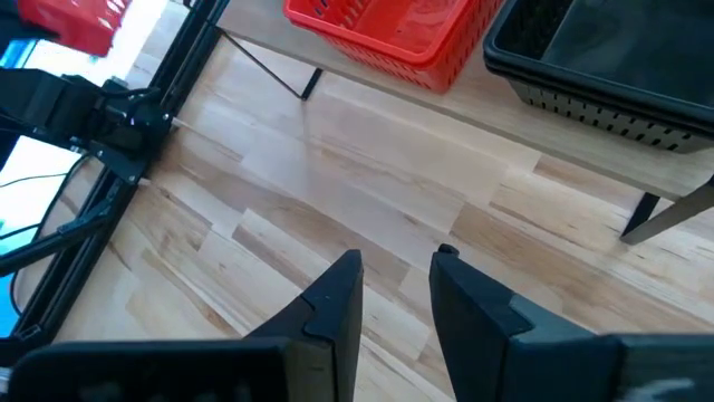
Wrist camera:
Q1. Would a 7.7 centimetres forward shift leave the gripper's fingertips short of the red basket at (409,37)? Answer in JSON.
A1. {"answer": true}

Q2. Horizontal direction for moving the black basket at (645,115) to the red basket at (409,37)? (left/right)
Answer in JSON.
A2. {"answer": "left"}

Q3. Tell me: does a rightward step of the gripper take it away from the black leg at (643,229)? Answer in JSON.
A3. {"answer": false}

